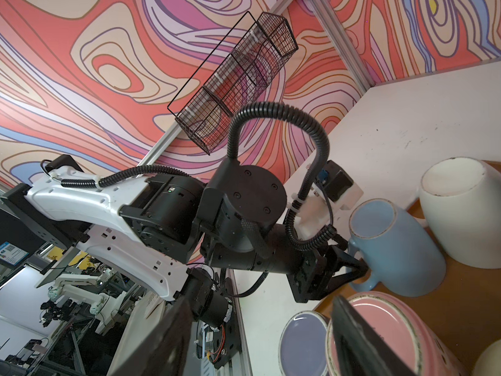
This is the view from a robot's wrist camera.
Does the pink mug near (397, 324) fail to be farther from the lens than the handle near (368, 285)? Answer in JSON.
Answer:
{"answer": "yes"}
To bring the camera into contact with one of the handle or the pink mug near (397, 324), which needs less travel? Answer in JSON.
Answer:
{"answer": "the pink mug"}
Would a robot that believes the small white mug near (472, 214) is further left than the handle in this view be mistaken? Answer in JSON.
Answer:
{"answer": "yes"}
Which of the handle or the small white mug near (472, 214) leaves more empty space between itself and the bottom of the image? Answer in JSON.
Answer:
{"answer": "the small white mug"}
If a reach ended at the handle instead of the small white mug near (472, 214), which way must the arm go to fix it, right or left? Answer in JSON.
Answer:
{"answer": "right"}
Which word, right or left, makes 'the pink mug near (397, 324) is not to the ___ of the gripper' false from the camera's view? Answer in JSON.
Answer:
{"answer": "right"}
